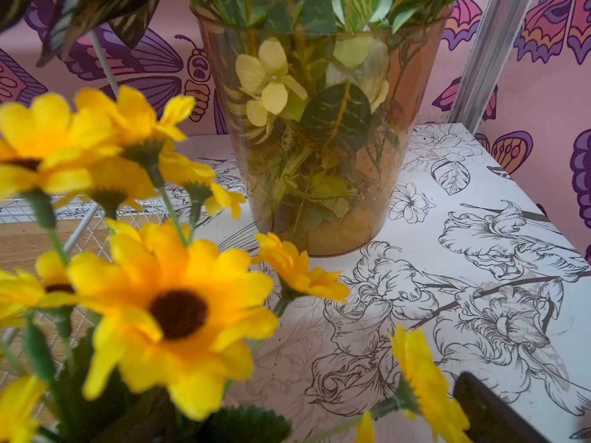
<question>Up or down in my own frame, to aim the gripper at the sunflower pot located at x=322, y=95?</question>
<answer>Move up.</answer>
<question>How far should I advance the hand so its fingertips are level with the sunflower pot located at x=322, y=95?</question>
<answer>10.4 centimetres from the fingertips.</answer>
